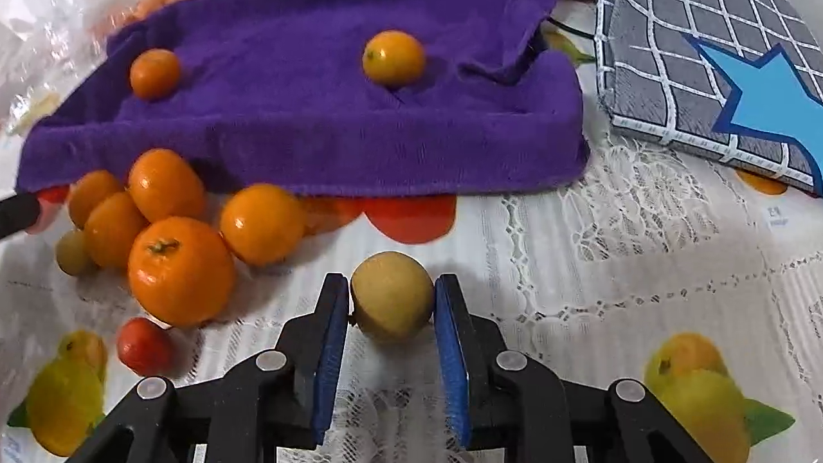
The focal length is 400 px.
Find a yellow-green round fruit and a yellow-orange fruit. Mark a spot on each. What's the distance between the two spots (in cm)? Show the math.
Yellow-green round fruit: at (391, 302), depth: about 10.8 cm
Yellow-orange fruit: at (393, 58), depth: about 20.3 cm
Difference in the image plane: about 10.0 cm
Depth difference = 20.3 - 10.8 = 9.5 cm
Distance = sqrt(difference in the image plane^2 + depth difference^2) = sqrt(10.0^2 + 9.5^2) = 13.8 cm
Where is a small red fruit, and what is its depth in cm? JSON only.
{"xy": [144, 346], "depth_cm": 11.4}
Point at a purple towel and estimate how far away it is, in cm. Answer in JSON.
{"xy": [319, 89], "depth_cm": 23.1}
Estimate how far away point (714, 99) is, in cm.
16.4
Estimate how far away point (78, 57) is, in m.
0.336
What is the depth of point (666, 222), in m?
0.143
